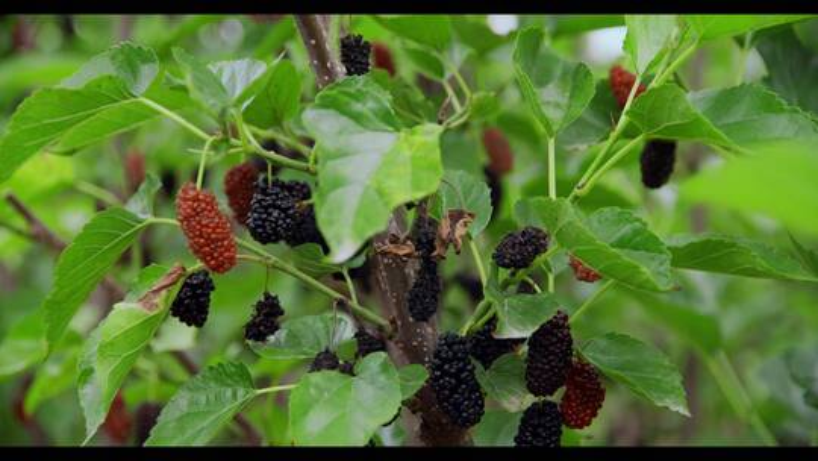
the fruit stem seen at (312, 282) camera depth (inches) = 18
the tree branch seen at (390, 276) camera depth (inches) = 18
the ripe black mulberry seen at (456, 381) camera depth (inches) = 17
point (120, 219) camera depth (inches) = 18
the red berry seen at (206, 228) camera depth (inches) = 17
